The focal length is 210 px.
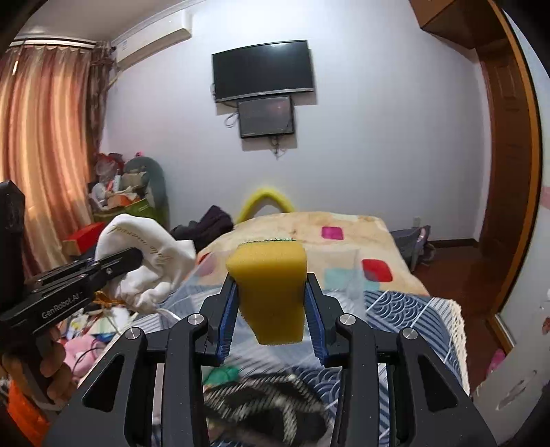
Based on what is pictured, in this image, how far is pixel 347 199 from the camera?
1544mm

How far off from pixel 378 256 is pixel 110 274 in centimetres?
68.4

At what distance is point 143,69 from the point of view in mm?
1309

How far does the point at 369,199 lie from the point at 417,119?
798 mm

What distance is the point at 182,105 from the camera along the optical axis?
4.692ft

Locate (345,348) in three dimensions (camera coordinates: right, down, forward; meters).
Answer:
(0.027, 0.043, 0.064)

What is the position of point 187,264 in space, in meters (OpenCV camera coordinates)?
(-0.069, 0.030, 0.170)

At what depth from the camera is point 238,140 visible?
4.905 ft

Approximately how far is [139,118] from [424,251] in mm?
2740

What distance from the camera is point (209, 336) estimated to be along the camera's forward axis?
0.070 m

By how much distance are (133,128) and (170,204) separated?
0.863 m

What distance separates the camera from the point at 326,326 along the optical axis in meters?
0.074

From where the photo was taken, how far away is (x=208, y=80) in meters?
1.326

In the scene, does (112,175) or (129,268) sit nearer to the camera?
(129,268)

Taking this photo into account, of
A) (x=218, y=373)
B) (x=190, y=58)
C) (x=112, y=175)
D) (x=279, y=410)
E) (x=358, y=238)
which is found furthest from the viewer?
(x=112, y=175)

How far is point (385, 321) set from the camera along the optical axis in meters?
0.247

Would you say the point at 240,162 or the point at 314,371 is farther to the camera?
the point at 240,162

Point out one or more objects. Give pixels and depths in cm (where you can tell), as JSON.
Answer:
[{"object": "black-and-white striped cloth", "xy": [268, 399]}, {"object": "yellow sponge", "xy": [270, 292], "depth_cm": 11.3}, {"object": "blue wave-patterned bedspread", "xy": [405, 309], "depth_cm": 25.0}]
